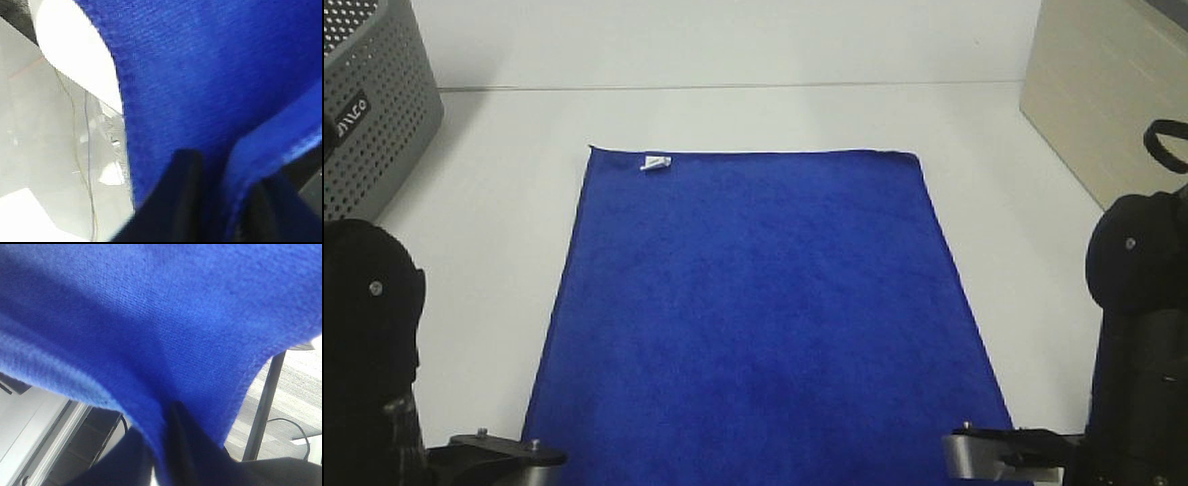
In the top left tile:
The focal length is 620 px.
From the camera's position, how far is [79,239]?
2.254 feet

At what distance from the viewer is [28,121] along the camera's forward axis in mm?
708

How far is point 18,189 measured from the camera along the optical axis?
0.61 m

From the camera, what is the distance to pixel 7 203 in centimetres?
60.8

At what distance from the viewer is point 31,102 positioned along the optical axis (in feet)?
2.40

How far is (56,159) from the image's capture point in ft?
2.35

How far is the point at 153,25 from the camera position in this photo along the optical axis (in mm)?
144

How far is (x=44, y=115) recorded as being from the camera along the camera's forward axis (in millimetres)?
736

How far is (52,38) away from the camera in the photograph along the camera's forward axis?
1.239 feet
